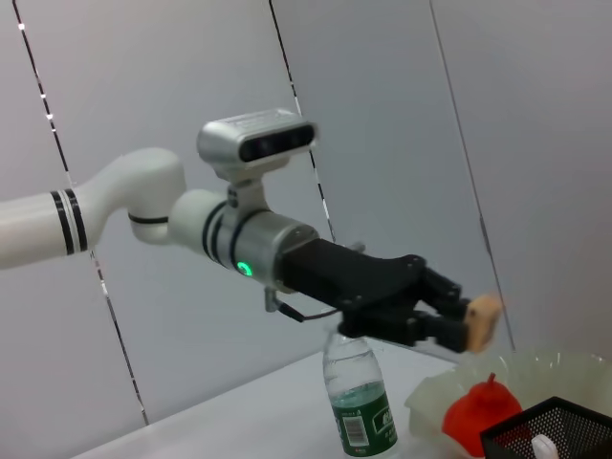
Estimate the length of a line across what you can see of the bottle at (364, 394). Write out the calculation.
Actual size ~ 5.7 cm
Opposite edges: (331, 402), (385, 389)
Size in the image = sqrt((385 - 331)**2 + (402 - 389)**2) = 56 px
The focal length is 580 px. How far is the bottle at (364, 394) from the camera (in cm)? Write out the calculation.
Distance = focal length * actual size / size in the image = 580 * 5.7 / 56 = 59.0 cm
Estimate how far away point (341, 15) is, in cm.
85.6
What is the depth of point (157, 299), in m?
0.947
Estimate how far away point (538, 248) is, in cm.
64.2
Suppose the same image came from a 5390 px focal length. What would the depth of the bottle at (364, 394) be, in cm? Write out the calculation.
Distance = focal length * actual size / size in the image = 5390 * 5.7 / 56 = 548.6 cm
